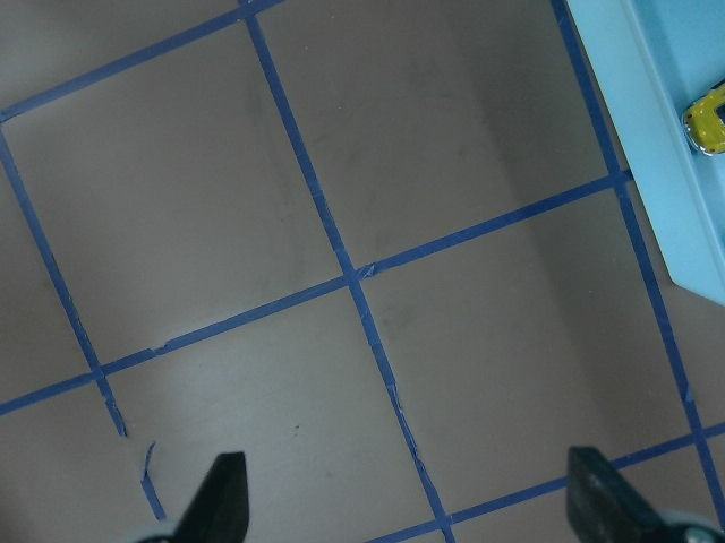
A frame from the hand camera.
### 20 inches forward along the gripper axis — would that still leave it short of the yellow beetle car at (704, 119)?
No.

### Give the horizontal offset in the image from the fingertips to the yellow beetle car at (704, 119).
Probably 24.9 centimeters to the right.

